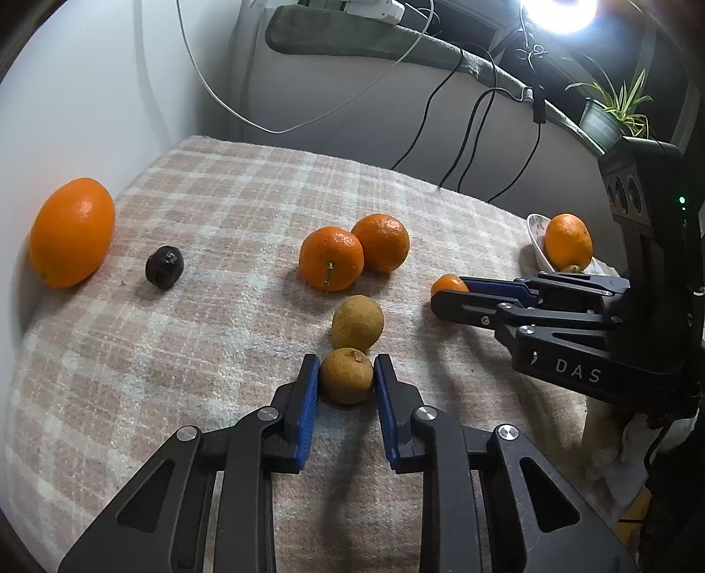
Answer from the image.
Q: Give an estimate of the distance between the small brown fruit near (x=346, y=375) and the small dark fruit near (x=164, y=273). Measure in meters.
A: 0.112 meters or so.
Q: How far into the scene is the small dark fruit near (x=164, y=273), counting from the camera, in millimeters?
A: It's roughly 125 millimeters from the lens.
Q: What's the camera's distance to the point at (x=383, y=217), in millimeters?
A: It's roughly 164 millimeters from the lens.
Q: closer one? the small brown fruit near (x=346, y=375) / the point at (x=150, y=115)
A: the small brown fruit near (x=346, y=375)
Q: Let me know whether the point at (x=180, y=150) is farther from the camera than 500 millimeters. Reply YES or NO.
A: NO
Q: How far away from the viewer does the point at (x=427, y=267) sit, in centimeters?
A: Roughly 19.7 centimeters.
